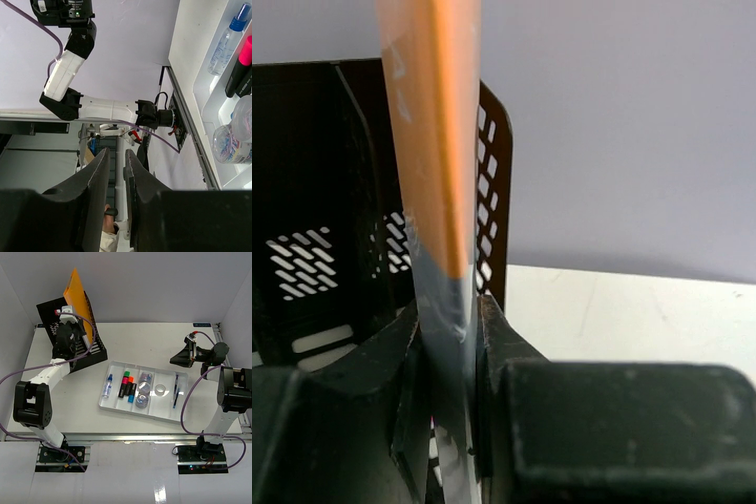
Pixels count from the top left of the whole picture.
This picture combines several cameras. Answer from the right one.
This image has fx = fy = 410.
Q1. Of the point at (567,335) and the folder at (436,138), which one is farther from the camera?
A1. The point at (567,335)

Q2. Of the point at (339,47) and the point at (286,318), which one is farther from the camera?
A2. The point at (286,318)

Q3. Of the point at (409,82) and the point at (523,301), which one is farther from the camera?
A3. The point at (523,301)

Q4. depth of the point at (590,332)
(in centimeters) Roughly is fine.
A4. ~49 cm

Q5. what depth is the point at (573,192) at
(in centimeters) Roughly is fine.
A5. ~46 cm

